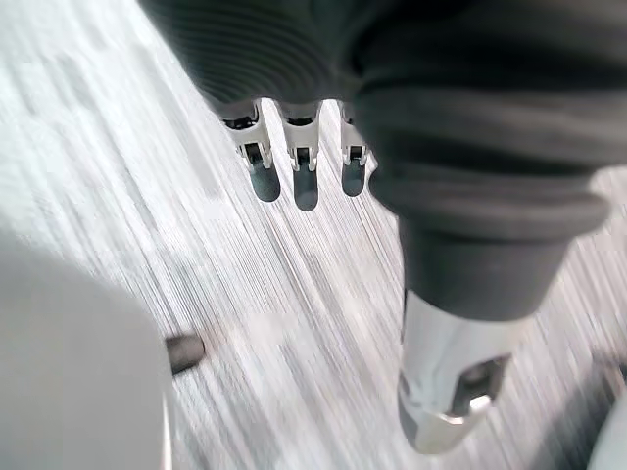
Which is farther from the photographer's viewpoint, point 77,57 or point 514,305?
point 77,57

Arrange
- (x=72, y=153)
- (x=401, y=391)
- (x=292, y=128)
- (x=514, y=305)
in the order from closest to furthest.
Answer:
(x=514, y=305), (x=401, y=391), (x=292, y=128), (x=72, y=153)

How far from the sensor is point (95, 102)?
0.514 m

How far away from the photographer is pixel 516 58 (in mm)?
47

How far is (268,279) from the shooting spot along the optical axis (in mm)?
590

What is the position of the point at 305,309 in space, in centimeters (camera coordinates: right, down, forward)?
(-3.5, 13.8, 61.0)

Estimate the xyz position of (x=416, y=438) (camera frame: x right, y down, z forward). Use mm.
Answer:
(30, 62, 94)

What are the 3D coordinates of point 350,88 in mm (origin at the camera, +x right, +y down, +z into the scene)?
(6, -31, 60)

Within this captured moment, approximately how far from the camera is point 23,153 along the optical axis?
461mm

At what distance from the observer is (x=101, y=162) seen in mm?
505

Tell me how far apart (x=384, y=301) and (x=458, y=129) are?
67.4 centimetres

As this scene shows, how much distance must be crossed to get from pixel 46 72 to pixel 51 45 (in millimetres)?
53

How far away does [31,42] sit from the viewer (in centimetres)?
48.4

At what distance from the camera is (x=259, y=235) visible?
0.595 m

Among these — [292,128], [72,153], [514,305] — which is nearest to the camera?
[514,305]

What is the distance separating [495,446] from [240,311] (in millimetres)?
746

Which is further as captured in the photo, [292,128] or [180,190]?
[180,190]

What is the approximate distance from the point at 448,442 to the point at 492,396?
0.028 m

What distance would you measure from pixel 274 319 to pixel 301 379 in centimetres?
12.9

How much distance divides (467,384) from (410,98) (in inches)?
2.70

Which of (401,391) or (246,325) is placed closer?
(401,391)

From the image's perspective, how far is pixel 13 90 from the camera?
1.526 ft

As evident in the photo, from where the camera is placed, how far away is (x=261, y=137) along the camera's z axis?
0.435 ft
